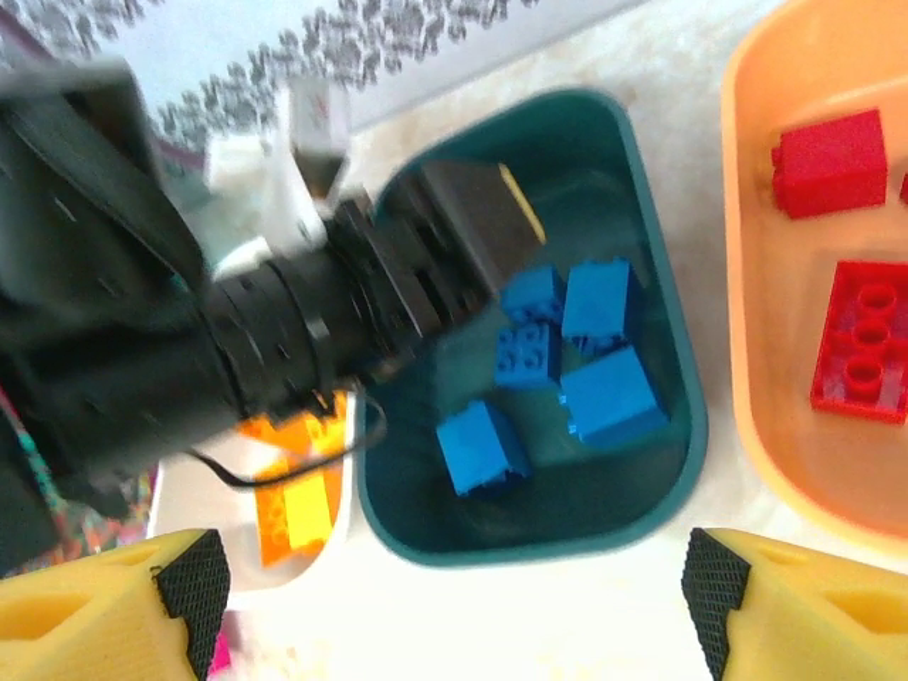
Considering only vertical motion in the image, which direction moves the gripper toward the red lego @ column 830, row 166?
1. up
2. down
1.

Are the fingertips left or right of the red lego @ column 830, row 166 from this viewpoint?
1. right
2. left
2.

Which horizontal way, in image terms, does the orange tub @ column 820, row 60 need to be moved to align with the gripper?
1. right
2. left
2.

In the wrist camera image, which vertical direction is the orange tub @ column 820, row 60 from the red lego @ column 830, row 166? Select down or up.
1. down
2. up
2.

